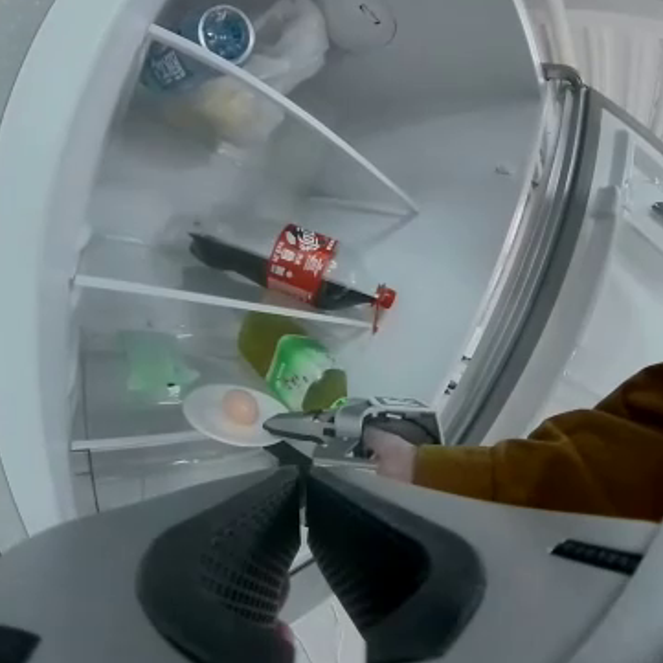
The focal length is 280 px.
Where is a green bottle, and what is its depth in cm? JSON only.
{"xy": [303, 377], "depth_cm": 41.1}
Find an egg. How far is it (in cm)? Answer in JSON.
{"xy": [239, 406], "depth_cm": 35.5}
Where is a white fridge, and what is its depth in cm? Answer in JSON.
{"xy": [553, 256], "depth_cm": 27.0}
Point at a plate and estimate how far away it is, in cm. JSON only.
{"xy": [202, 406], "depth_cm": 35.4}
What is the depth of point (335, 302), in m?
0.392
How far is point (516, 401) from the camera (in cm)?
30.1
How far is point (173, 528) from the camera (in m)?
0.062
